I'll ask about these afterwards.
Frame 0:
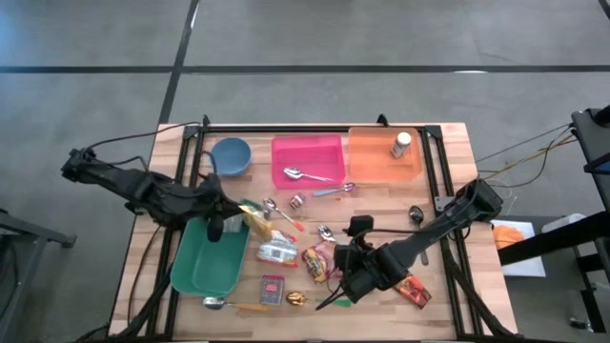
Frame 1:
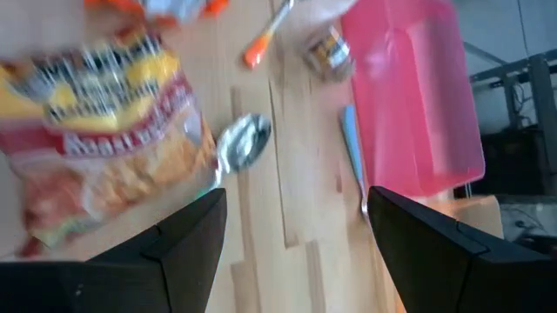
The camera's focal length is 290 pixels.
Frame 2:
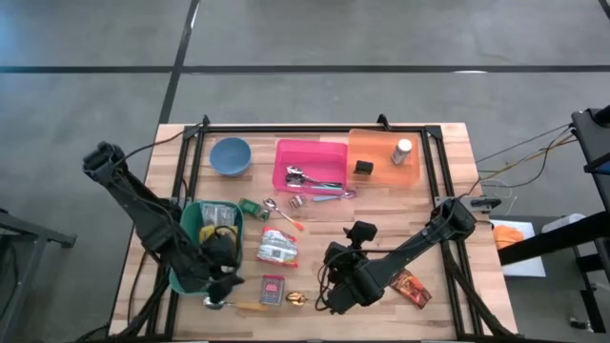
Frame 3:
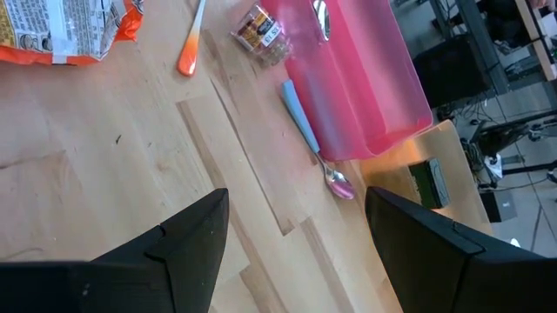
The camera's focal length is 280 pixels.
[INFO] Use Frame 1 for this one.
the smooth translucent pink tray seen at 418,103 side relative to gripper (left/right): Right.
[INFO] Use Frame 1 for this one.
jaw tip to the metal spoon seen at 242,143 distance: 5 inches.
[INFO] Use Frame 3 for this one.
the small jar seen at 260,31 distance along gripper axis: 8 inches.
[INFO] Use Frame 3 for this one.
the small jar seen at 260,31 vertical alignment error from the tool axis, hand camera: Up 3 inches.
